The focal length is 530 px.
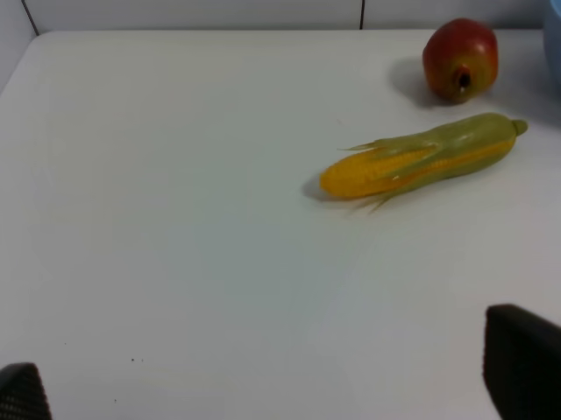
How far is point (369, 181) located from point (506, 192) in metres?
0.12

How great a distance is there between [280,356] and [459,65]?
299mm

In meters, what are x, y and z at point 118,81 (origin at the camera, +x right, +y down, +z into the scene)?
(-0.172, -0.135, 0.551)

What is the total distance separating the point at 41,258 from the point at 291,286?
191 mm

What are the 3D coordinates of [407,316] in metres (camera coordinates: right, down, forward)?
(0.084, 0.071, 0.369)

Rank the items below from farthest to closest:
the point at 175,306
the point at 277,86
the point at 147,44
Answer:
the point at 147,44 > the point at 277,86 > the point at 175,306

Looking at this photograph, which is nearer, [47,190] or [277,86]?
[47,190]

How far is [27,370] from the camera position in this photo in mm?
112

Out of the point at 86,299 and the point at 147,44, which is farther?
the point at 147,44

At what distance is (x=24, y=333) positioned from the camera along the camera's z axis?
14.36 inches

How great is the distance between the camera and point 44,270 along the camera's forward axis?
398 mm

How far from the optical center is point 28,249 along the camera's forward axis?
411 mm

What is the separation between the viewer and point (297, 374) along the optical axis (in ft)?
1.12

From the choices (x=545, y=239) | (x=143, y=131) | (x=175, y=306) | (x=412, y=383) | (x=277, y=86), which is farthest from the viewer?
(x=277, y=86)

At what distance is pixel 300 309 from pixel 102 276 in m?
0.15

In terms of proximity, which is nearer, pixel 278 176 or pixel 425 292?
pixel 425 292

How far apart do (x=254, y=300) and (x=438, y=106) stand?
275 mm

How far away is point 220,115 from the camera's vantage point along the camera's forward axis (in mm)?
514

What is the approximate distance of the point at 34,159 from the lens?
0.48m

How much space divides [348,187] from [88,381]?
0.751ft

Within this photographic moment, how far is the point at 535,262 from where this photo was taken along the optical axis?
39.7 centimetres

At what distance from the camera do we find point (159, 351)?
355 mm

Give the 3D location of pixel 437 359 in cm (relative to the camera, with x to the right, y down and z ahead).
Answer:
(9.9, 9.5, 34.8)
